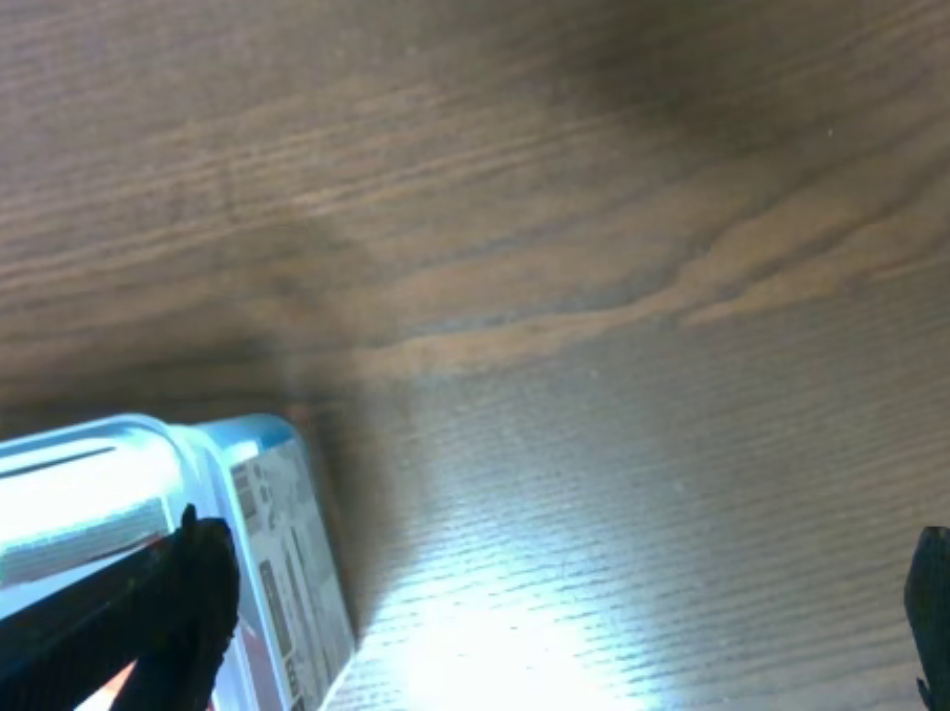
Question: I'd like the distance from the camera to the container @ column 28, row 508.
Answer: 218 millimeters

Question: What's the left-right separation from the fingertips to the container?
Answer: 176 millimeters left

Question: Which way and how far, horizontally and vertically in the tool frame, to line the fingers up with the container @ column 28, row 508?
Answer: 176 millimeters left, 72 millimeters down

